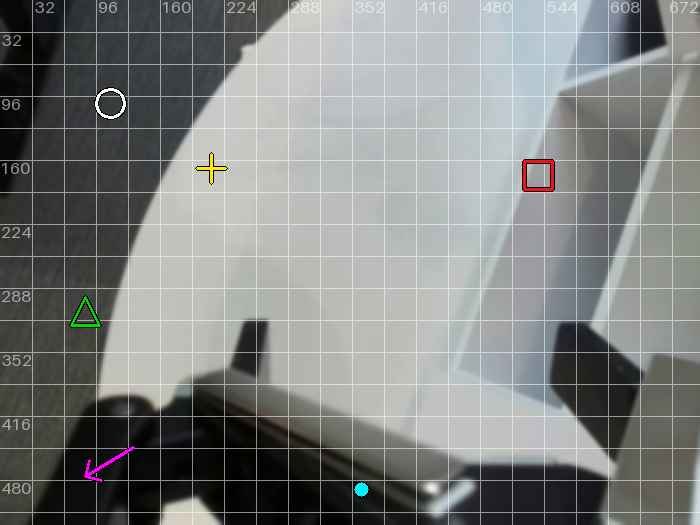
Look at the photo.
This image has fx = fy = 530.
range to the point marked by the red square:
45 cm
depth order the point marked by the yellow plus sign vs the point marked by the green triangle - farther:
the point marked by the green triangle
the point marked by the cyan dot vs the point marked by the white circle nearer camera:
the point marked by the cyan dot
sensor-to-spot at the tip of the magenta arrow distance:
9 cm
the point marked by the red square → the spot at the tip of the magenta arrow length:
42 cm
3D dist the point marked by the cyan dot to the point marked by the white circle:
111 cm
